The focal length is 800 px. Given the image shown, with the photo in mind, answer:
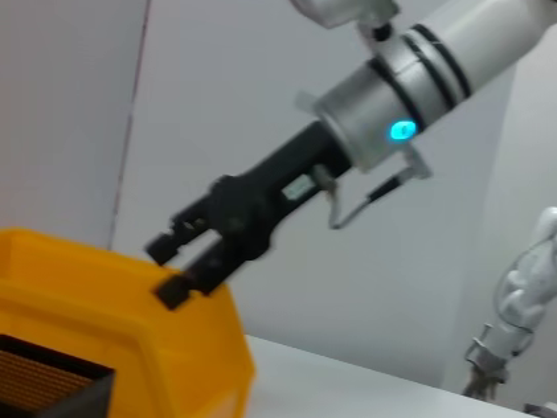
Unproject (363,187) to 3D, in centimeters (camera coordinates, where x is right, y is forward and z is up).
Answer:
(9.2, 87.9, 2.4)

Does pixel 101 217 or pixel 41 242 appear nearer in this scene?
pixel 41 242

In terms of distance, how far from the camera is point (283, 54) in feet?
2.889

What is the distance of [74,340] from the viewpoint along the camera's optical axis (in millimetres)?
473

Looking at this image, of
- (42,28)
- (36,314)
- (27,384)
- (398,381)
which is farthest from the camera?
(398,381)

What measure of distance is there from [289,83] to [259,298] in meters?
0.244

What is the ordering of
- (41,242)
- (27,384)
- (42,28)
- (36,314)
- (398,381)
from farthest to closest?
(398,381) → (42,28) → (41,242) → (36,314) → (27,384)

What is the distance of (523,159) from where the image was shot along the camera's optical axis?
2623 millimetres

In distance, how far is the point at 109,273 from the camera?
1.965 ft

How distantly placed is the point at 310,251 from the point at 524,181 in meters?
1.890

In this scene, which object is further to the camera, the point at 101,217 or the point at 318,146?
the point at 101,217

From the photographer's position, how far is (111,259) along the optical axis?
0.600 meters

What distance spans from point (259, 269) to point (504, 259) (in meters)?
1.913

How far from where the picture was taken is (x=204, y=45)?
89.9 centimetres

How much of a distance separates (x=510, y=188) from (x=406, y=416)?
2.021 meters

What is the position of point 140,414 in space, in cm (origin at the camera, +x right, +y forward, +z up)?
(-8.0, 46.8, -12.1)

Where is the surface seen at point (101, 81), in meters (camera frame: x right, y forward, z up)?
(-0.184, 0.839, 0.133)

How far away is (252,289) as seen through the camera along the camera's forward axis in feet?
3.019

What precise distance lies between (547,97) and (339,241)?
1.912 meters

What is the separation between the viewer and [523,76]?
2.603 meters

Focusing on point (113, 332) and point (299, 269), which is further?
point (299, 269)

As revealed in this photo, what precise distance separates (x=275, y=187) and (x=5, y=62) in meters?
0.294

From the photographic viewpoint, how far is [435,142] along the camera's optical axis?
0.858m
